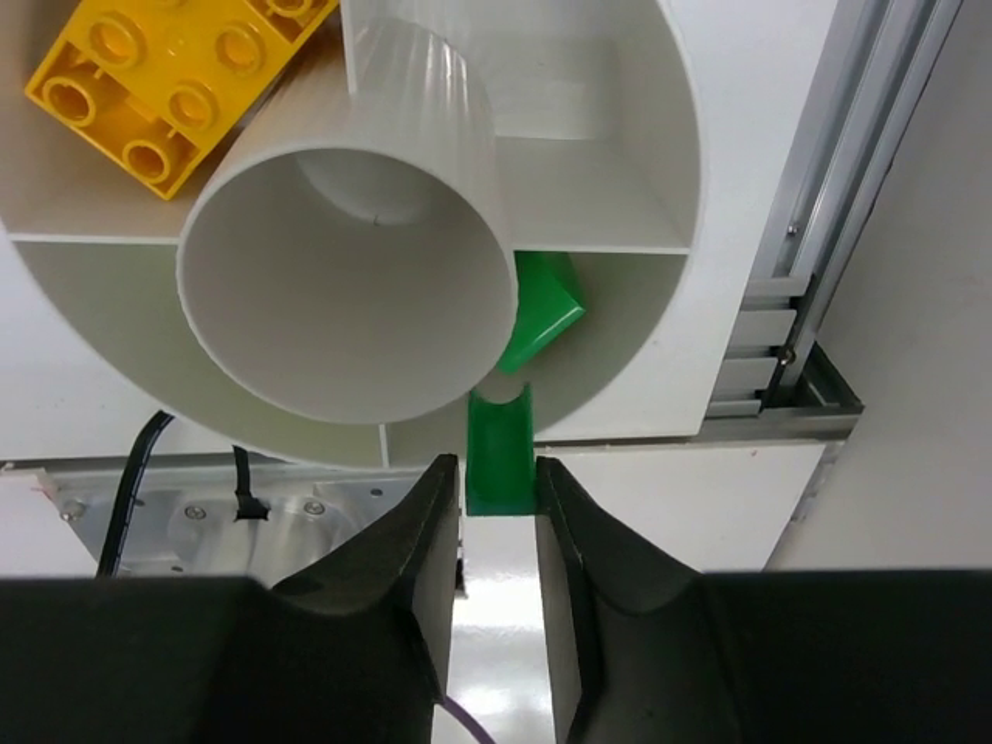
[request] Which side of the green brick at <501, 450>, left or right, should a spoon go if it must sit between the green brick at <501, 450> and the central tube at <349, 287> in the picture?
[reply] Left
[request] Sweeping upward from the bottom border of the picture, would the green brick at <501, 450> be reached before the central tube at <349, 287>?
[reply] Yes
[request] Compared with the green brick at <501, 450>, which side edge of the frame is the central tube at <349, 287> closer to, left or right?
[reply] Left
